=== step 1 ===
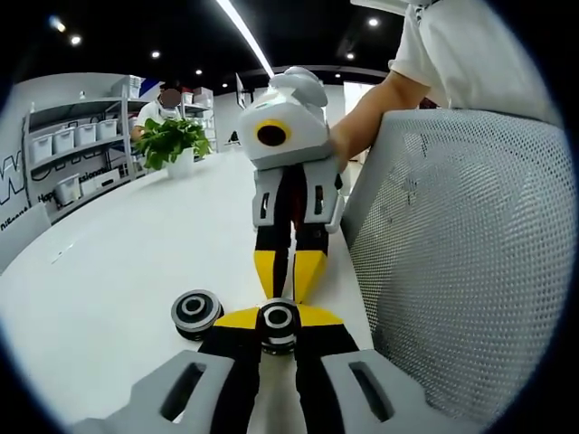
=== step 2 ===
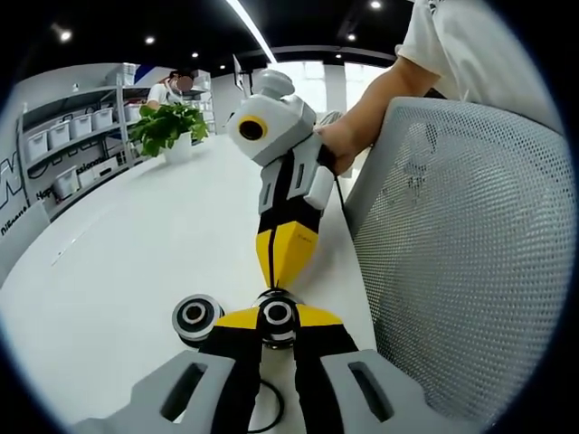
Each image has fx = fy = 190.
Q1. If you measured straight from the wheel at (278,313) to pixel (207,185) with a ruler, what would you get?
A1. 14 in

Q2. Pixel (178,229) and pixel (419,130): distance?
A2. 14 in

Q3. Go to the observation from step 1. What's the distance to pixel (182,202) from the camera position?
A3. 17 in

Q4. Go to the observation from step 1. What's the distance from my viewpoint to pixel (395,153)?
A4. 8 in

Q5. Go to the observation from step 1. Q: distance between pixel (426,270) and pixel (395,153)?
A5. 6 in

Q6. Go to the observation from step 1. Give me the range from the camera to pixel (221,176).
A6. 26 in

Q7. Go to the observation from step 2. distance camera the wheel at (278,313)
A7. 5 in

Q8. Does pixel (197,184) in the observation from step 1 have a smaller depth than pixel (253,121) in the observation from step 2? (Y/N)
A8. N

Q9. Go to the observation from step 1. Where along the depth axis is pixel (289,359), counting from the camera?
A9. 4 in

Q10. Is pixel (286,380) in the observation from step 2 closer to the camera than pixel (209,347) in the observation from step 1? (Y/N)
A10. N

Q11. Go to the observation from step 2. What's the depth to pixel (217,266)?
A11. 8 in

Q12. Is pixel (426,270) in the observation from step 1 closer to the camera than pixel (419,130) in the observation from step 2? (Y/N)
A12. Y

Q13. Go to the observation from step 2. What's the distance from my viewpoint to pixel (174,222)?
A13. 11 in

